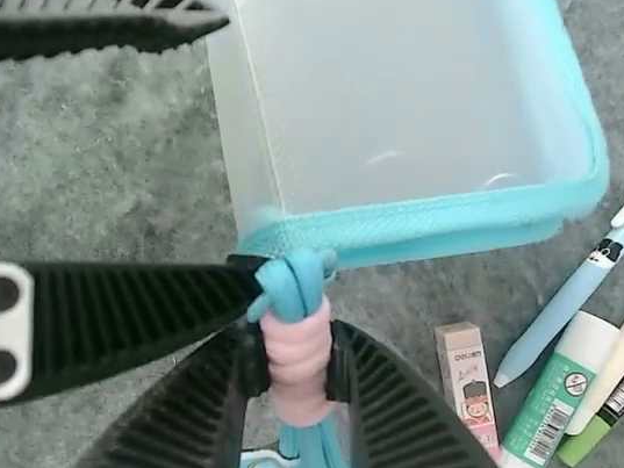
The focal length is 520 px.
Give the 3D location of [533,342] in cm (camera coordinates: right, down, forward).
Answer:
(10.1, 4.9, 23.4)

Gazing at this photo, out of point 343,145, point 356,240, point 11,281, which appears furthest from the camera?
point 343,145

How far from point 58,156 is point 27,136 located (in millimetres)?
15

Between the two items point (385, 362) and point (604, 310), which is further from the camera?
point (604, 310)

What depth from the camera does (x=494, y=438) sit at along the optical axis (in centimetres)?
22.1

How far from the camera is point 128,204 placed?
23.0 cm

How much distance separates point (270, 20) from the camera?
224 mm

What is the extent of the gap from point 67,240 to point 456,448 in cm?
19.4

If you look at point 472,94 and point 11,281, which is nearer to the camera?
point 11,281

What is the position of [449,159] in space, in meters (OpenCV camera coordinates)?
(0.060, -0.033, 0.230)

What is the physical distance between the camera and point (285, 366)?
0.405 feet

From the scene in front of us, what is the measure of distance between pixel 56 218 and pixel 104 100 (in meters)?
0.055

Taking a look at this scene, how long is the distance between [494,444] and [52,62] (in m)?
0.252

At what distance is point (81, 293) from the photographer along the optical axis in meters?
0.102

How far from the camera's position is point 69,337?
0.321 feet

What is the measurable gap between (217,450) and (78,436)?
0.166 meters

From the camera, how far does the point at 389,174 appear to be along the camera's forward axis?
225 millimetres

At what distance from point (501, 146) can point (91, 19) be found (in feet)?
0.578

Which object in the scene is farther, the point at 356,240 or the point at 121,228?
the point at 121,228

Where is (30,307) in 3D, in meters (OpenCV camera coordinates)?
(-0.049, 0.013, 0.094)

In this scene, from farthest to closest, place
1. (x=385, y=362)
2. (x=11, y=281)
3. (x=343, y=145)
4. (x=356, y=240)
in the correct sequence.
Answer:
1. (x=343, y=145)
2. (x=356, y=240)
3. (x=385, y=362)
4. (x=11, y=281)

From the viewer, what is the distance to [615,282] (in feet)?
0.809

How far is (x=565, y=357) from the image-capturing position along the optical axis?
23.0 cm
